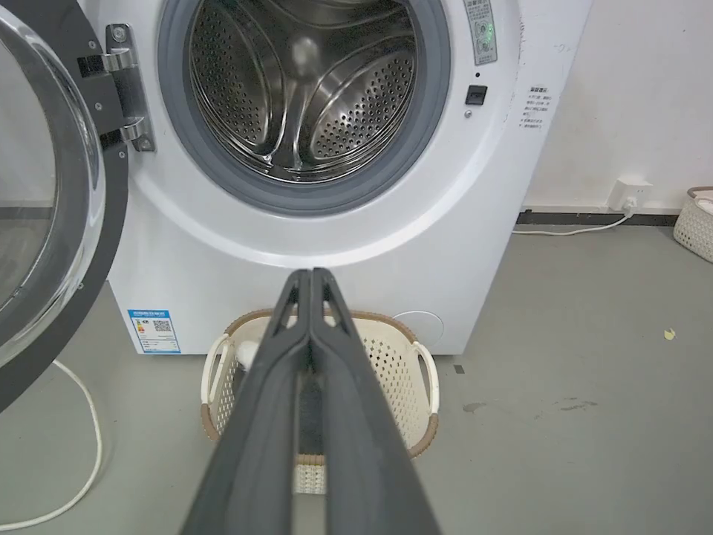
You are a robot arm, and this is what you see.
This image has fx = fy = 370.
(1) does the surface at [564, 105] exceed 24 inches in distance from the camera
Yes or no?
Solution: yes
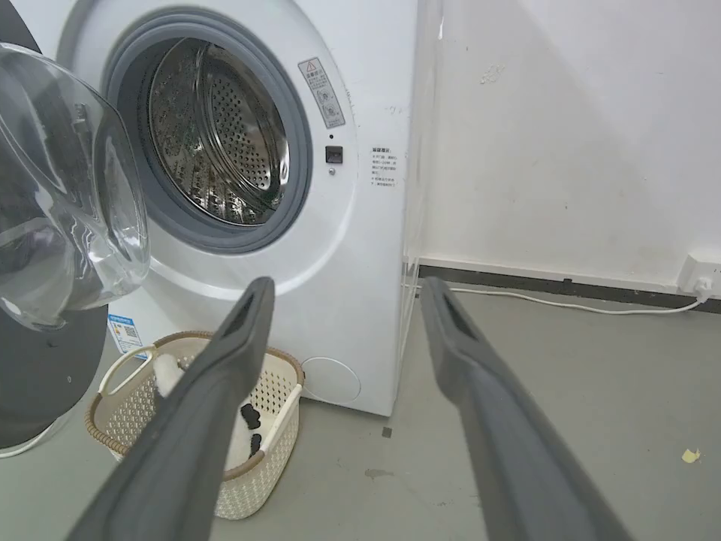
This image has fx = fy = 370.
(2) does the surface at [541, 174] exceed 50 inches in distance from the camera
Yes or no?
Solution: no
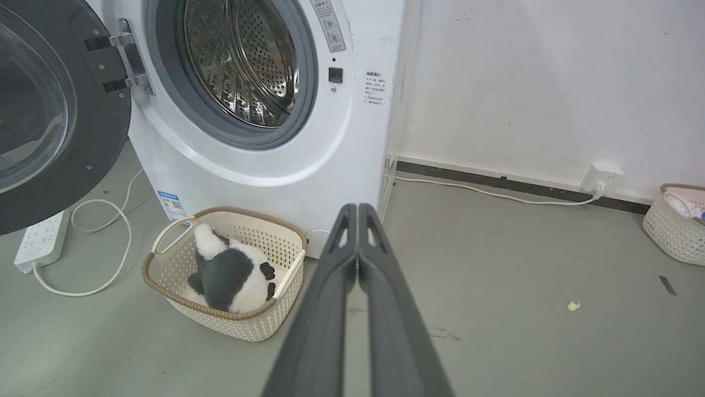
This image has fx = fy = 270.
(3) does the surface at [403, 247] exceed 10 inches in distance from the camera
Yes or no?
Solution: yes
